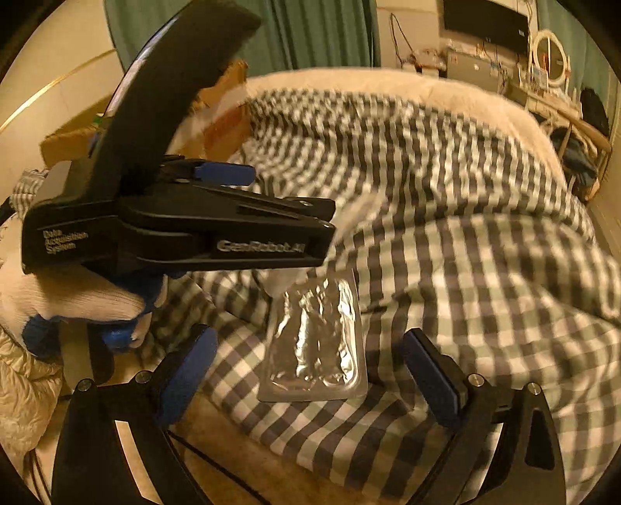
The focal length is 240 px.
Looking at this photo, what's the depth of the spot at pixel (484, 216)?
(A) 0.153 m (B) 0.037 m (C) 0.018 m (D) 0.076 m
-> A
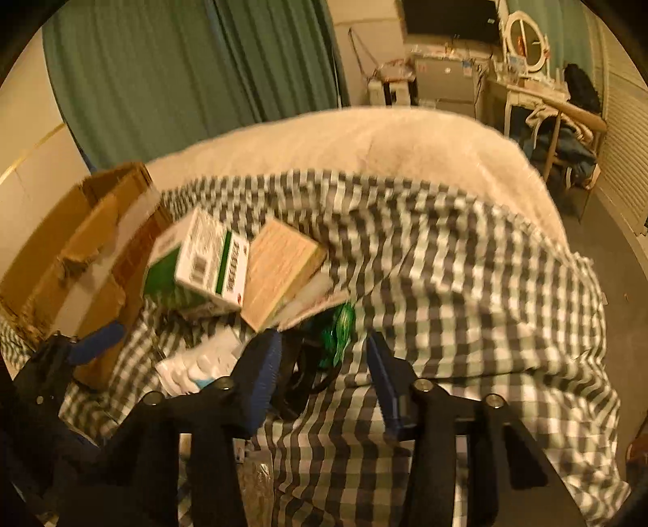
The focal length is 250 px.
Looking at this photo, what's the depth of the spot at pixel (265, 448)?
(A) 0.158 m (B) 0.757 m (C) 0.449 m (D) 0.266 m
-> A
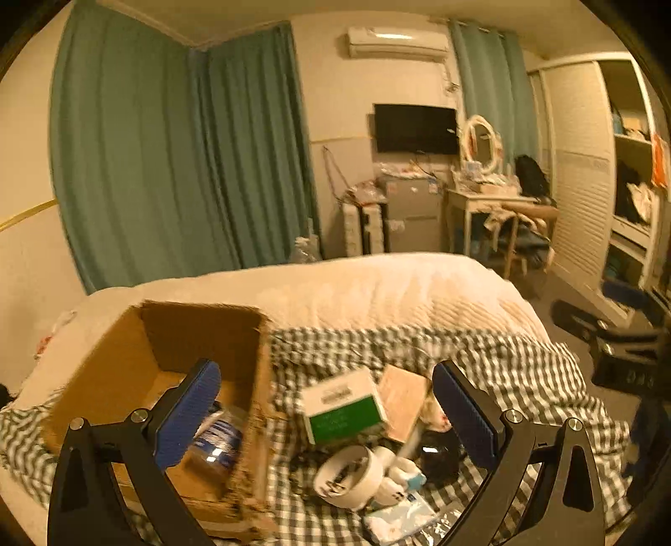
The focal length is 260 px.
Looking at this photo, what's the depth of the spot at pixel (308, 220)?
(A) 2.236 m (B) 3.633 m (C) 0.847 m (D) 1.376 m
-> A
